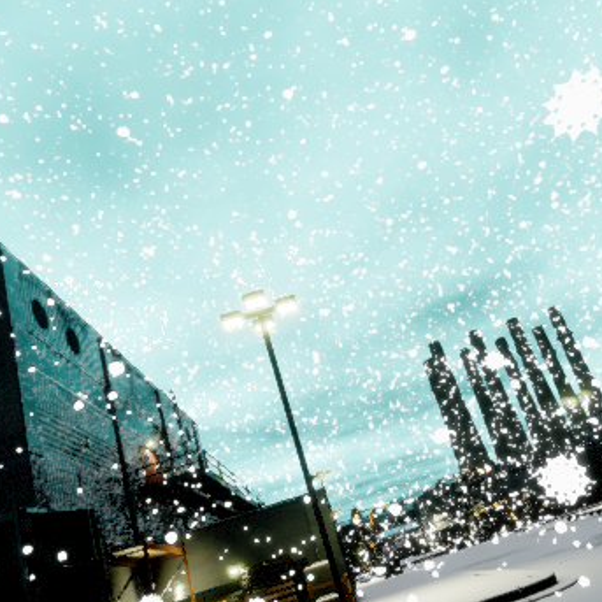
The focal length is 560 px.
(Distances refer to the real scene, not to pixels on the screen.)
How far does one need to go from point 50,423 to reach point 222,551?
28.8ft

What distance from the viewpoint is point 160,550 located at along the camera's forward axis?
769 inches

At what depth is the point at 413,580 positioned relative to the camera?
25.7 metres

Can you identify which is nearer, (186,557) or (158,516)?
(186,557)

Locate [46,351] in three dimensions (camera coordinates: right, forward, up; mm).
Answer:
(-9456, 21694, -2137)

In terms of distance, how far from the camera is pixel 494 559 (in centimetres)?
2613

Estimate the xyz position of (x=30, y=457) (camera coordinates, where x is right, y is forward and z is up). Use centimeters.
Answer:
(-809, 1693, -484)

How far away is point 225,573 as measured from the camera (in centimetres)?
2217

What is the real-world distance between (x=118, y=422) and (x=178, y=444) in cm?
1130

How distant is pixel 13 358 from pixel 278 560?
12635 mm

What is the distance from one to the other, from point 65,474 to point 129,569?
5230mm

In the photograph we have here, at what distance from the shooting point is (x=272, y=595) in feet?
63.6

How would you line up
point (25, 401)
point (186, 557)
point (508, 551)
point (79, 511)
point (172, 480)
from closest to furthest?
point (79, 511) → point (25, 401) → point (186, 557) → point (172, 480) → point (508, 551)

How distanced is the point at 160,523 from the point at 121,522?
16.4 feet

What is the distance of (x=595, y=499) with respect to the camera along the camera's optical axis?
73157 mm

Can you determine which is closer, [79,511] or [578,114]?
[578,114]

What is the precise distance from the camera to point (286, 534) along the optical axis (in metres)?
22.7

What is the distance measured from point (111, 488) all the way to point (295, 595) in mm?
8768

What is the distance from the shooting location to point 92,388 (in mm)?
24880

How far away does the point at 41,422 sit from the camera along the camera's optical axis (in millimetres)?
18893

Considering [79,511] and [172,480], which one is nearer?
[79,511]

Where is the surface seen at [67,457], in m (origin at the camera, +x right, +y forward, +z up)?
(-8.21, 19.80, -5.68)

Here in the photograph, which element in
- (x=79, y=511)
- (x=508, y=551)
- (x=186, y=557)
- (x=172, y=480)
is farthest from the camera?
(x=508, y=551)
